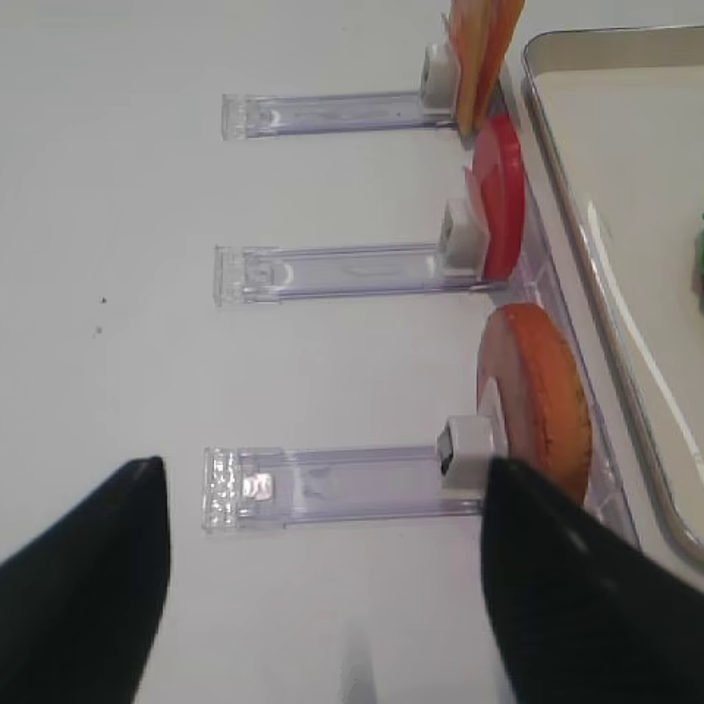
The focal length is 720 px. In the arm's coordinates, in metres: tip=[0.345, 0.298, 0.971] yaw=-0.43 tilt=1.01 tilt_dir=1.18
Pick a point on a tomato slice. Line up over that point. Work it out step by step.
Tomato slice: at (502, 198)
Going straight down, the gripper lands at: (353, 693)
Gap right in the image ≈ 0.079 m
Gap up in the image ≈ 0.201 m
Image right, in the arm's axes = (cos(yaw), sin(yaw)) = (cos(-0.43), sin(-0.43)) = (0.909, -0.417)
Image up, in the arm's axes = (-sin(yaw), cos(yaw)) = (0.417, 0.909)
Move = gap right × image right + gap up × image up = 0.079 × (0.909, -0.417) + 0.201 × (0.417, 0.909) = (0.156, 0.150) m
New position = tip + move = (0.345, 0.298) + (0.156, 0.150) = (0.501, 0.448) m
Length of the move = √(0.156² + 0.150²) = 0.216 m
Lined up before the move (within 0.02 m)? 0.216 ≥ 0.02, so no
